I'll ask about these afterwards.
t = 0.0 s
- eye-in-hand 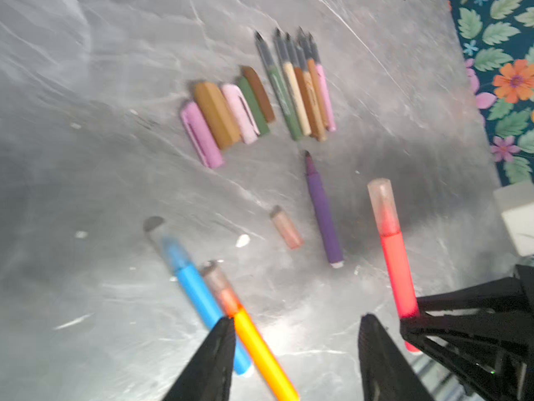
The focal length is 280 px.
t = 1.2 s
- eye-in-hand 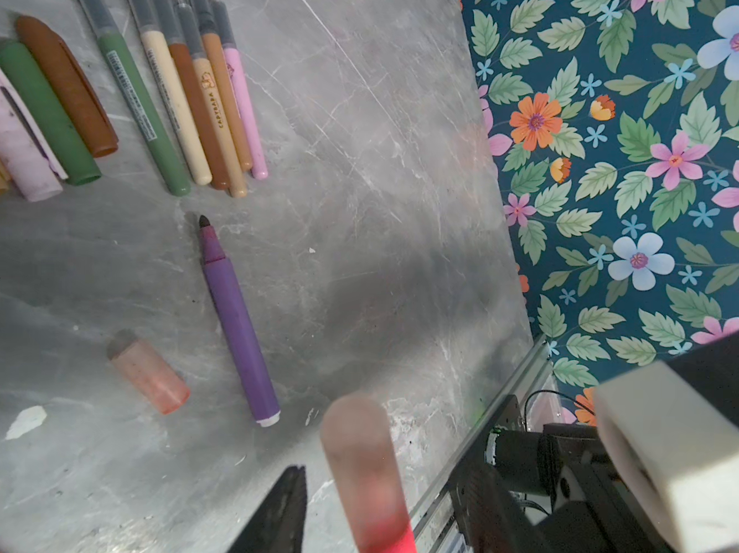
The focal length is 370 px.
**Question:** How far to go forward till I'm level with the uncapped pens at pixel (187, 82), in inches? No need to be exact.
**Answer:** 7 inches.

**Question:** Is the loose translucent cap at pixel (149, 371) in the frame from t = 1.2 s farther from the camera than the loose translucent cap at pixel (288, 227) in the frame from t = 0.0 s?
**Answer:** No.

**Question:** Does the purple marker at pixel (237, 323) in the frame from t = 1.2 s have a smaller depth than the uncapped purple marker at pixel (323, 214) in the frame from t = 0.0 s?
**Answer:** Yes.

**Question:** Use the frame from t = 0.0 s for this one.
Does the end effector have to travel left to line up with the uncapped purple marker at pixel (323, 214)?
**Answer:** No.

